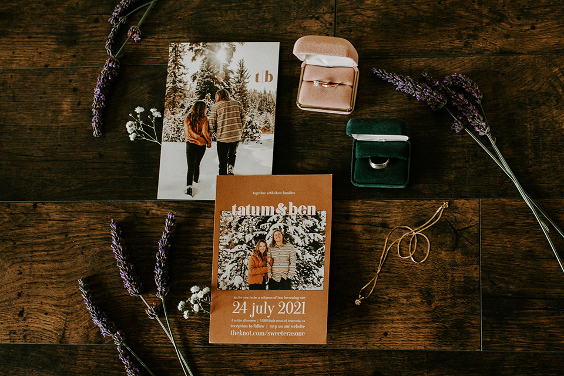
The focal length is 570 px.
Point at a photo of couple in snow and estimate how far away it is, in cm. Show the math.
Location: (217, 115)
Edges: (188, 198), (242, 43)
Size in pixels = sqrt((242 - 188)^2 + (198 - 43)^2) = 164 px
Real size: about 17.8 cm
Depth = focal length * real size / size in pixels = 570 * 17.8 / 164 = 61.9 cm
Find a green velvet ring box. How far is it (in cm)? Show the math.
Location: (380, 152)
Edges: (373, 118), (387, 187)
Size in pixels = sqrt((387 - 373)^2 + (187 - 118)^2) = 70 px
Real size: about 7.1 cm
Depth = focal length * real size / size in pixels = 570 * 7.1 / 70 = 57.8 cm
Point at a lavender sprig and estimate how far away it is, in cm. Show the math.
Location: (164, 258)
Edges: (159, 297), (169, 212)
Size in pixels = sqrt((169 - 159)^2 + (297 - 212)^2) = 86 px
Real size: about 8.8 cm
Depth = focal length * real size / size in pixels = 570 * 8.8 / 86 = 58.3 cm
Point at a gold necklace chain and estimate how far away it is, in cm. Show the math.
Location: (399, 242)
Edges: (354, 302), (447, 202)
Size in pixels = sqrt((447 - 354)^2 + (302 - 202)^2) = 137 px
Real size: about 13.9 cm
Depth = focal length * real size / size in pixels = 570 * 13.9 / 137 = 57.8 cm
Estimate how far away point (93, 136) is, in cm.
63.6
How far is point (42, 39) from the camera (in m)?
0.665
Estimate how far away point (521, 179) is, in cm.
58.5
